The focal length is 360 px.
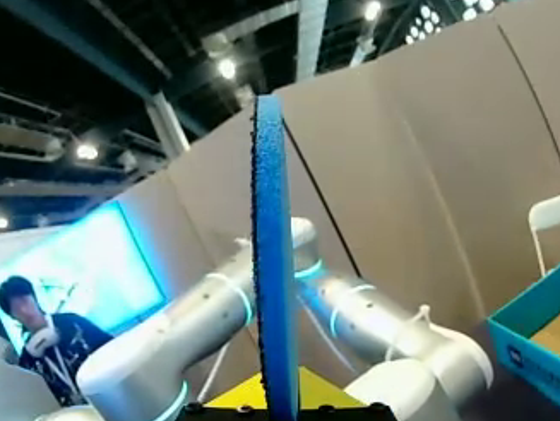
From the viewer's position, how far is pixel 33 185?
5173mm

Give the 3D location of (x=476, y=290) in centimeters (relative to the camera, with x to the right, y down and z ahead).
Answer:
(120.0, 46.8, 192.6)

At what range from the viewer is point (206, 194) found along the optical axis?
2.011 meters

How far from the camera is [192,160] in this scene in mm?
2001

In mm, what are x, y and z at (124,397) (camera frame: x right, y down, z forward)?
(-180, 210, 343)

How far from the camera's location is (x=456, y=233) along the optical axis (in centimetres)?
191.7

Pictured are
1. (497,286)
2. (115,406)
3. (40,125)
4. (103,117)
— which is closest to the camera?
(115,406)

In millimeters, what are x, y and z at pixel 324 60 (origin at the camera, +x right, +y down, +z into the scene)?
(870, -3006, 6743)

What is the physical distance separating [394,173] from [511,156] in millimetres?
718

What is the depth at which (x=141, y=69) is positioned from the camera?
5.202m

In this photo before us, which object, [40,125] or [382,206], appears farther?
[40,125]

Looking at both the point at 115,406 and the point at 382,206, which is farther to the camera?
the point at 382,206

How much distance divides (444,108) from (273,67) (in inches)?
206.79

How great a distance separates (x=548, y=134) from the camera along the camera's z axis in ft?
5.323

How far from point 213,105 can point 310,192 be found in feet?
18.600

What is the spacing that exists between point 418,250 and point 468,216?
0.383m

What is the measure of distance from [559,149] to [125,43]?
5351mm

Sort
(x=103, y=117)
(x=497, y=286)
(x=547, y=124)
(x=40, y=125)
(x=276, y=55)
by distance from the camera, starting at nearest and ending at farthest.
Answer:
(x=547, y=124) < (x=497, y=286) < (x=40, y=125) < (x=103, y=117) < (x=276, y=55)

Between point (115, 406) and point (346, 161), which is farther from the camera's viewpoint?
point (346, 161)

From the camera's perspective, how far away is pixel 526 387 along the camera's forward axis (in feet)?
2.001

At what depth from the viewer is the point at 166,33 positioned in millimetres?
4894

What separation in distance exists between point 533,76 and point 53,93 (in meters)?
5.739

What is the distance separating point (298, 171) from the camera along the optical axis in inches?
67.98
